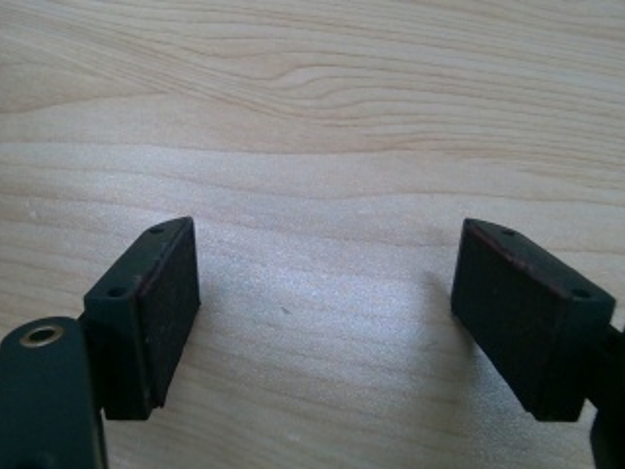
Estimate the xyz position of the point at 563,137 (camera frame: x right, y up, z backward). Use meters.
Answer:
(0.081, 0.031, -0.140)

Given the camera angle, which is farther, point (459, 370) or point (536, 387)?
point (459, 370)

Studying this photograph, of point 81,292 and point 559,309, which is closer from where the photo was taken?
point 559,309

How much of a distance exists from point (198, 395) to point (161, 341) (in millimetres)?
31

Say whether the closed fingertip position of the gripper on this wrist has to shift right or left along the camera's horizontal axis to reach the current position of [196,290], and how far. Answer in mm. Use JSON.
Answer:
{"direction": "left", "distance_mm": 32}

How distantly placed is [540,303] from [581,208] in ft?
0.240

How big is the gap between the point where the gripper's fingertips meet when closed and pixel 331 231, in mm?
10

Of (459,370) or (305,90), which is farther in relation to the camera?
(305,90)

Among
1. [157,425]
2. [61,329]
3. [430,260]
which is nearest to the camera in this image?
[61,329]

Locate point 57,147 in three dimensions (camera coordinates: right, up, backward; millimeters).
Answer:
(-79, 27, -128)

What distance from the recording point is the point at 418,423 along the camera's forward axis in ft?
0.317

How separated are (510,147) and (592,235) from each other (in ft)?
0.115

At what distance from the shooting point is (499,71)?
0.153 meters

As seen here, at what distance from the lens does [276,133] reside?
0.134 metres

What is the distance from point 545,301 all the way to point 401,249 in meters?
0.050

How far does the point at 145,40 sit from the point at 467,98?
0.117 metres

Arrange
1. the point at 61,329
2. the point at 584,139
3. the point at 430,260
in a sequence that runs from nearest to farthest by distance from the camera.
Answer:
the point at 61,329, the point at 430,260, the point at 584,139

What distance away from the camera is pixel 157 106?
5.42 inches

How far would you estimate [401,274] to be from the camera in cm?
11.4

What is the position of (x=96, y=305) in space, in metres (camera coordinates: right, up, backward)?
(-0.033, -0.011, -0.063)

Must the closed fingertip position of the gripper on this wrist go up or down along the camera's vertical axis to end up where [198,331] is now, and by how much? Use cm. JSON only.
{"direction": "down", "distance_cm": 1.7}

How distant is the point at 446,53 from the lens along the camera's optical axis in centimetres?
15.6

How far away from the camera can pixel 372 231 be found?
11.9 cm

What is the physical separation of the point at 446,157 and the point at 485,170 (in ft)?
0.040

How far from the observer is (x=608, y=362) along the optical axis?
65 millimetres

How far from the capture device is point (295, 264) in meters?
0.113

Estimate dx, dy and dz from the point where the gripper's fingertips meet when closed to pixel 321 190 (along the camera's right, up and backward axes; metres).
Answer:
(-0.001, 0.019, -0.012)
